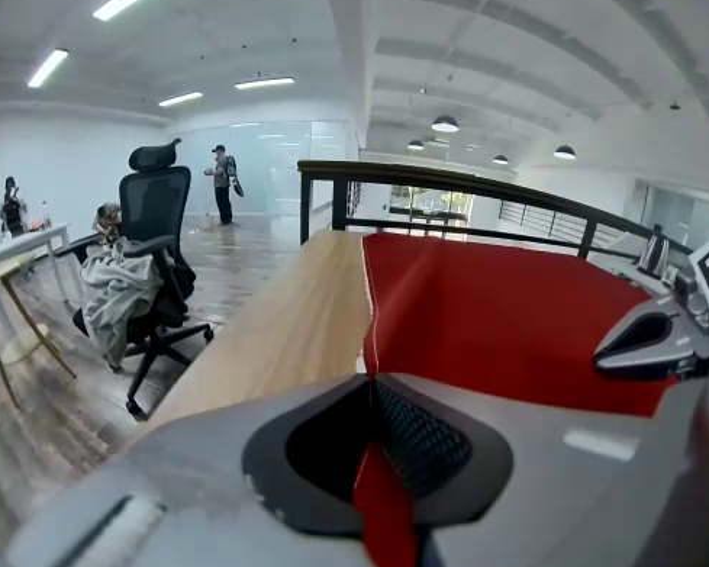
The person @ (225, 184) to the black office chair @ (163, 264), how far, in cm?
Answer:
423 centimetres
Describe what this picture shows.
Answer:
A gripper reaches over a wood-look table with a red sheet on it, in a bright white room with an office chair, people in the background and a dark railing beyond the table.
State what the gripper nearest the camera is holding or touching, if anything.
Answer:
It is pinching the edge of a red, fabric-like sheet.
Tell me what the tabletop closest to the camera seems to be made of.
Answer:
It seems to be made of light-coloured wood or a wood-look laminate.
